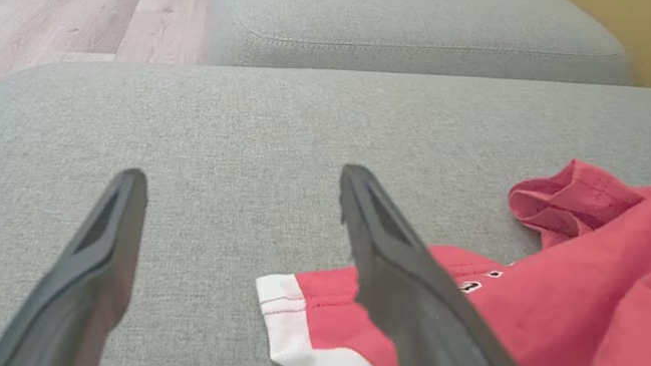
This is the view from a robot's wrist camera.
In this image, the depth of pixel (x=236, y=363) is roughly 8.4 in.
The range from the camera to pixel (x=51, y=98) is 14.3 in.
From the lens, pixel (x=192, y=53) is about 49.3 in away.
The 3D distance between pixel (x=519, y=203) and pixel (x=365, y=112) comes to 5.3 in.
